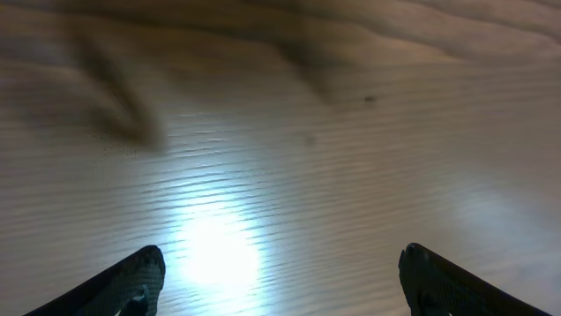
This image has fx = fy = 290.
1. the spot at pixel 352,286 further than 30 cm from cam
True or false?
false
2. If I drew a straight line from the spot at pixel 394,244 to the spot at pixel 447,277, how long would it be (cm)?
around 13.2 cm
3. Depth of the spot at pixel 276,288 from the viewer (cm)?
around 17.4 cm
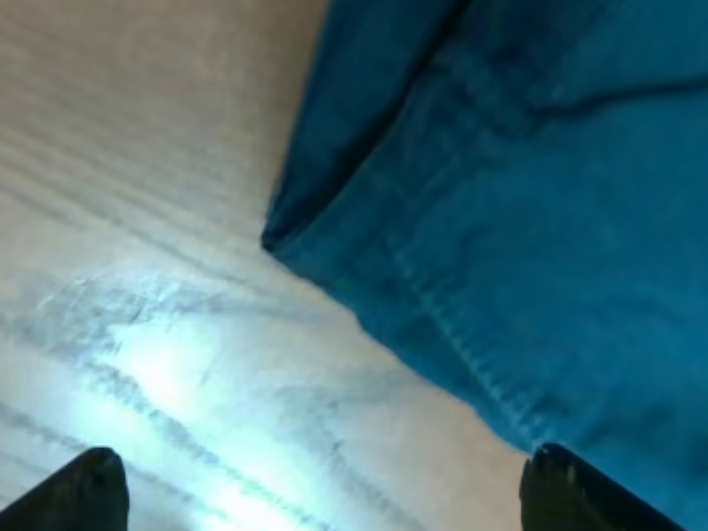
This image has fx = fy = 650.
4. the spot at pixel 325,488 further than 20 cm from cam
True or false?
true
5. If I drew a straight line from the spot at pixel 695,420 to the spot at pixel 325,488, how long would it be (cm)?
around 14.3 cm
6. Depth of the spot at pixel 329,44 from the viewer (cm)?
around 21.9 cm
